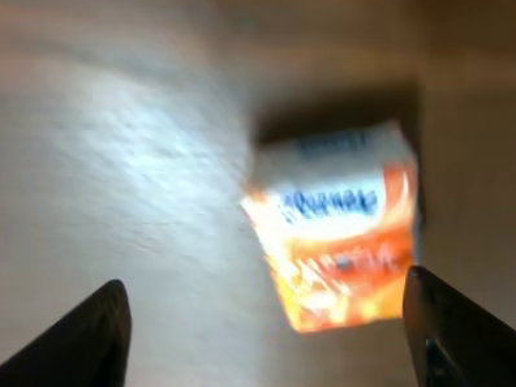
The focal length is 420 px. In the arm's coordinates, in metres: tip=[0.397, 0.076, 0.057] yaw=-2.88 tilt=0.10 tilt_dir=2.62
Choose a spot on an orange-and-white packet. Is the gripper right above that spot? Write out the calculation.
Orange-and-white packet: at (330, 197)
Going straight down, the gripper lands at: (242, 159)
Gap right in the image ≈ 0.027 m
Gap up in the image ≈ 0.000 m
Image right, in the arm's axes = (cos(yaw), sin(yaw)) = (cos(-2.88), sin(-2.88)) = (-0.966, -0.259)
Image up, in the arm's axes = (-sin(yaw), cos(yaw)) = (0.259, -0.966)
Move = gap right * image right + gap up * image up = 0.027 * (-0.966, -0.259) + 0.000 * (0.259, -0.966) = (-0.026, -0.007) m
Target = tip + move = (0.397, 0.076) + (-0.026, -0.007) = (0.371, 0.069) m
Distance to move = sqrt((-0.026)^2 + (-0.007)^2) = 0.027 m
Lined up (within 0.02 m)? 0.027 >= 0.02, so no
